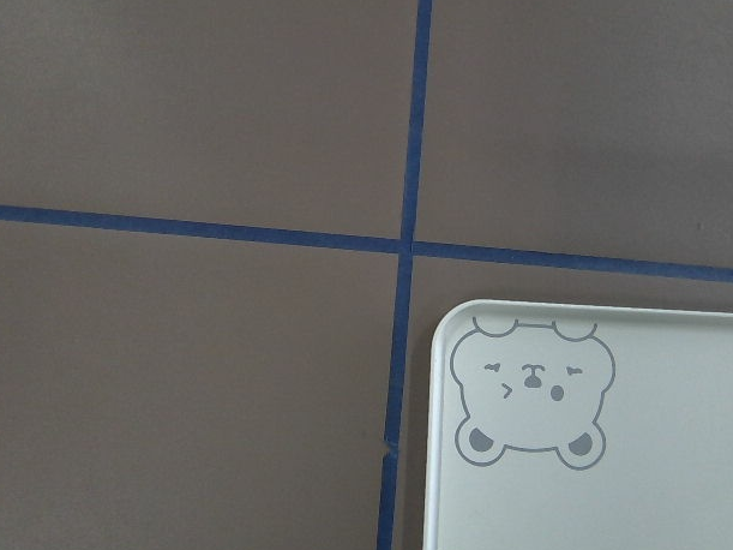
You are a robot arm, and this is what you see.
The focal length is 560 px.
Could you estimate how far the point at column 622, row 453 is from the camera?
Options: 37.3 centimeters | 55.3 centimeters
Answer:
37.3 centimeters
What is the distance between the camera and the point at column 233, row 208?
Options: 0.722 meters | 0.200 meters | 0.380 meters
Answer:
0.380 meters
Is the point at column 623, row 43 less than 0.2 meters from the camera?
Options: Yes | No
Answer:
No
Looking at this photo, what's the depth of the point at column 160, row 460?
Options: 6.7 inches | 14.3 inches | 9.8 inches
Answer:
14.3 inches
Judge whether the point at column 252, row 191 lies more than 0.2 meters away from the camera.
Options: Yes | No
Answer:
Yes
